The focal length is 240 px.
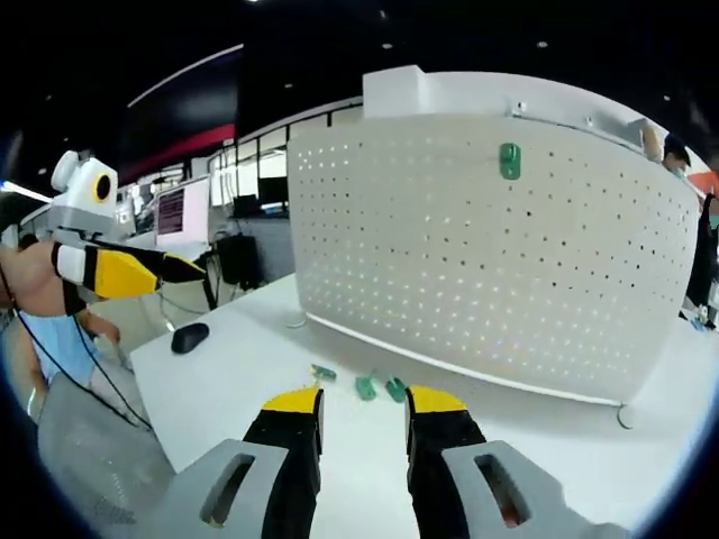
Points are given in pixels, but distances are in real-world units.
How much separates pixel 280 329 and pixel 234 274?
2.397 meters

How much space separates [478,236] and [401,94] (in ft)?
9.106

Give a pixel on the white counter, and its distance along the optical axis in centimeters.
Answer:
[242,372], 33.9 centimeters

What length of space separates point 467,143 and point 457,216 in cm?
9.5

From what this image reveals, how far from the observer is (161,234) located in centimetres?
65.9

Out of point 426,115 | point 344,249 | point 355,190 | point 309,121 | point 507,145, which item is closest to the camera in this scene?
point 507,145

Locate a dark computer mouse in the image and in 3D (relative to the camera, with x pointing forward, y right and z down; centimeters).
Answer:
(190, 337), at (37.7, -34.9, 11.9)

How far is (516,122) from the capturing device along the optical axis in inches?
7.48

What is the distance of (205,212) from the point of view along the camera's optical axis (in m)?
0.618

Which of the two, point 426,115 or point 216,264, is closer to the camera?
point 426,115

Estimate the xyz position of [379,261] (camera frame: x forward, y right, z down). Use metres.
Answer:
(0.361, 0.023, -0.026)

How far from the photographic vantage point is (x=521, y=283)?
25.4 centimetres

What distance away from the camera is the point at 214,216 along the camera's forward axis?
155.87 inches

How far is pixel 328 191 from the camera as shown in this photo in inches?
14.51

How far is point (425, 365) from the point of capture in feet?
1.195

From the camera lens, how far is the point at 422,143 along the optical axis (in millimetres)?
263

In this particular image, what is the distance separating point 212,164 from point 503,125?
23.379ft

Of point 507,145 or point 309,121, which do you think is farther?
point 309,121

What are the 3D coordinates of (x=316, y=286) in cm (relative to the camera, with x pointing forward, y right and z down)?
(46.1, -9.3, 1.7)

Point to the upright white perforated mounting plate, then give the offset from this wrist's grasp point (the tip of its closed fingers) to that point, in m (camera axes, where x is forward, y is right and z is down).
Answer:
(449,270), offset (0.177, 0.104, -0.066)
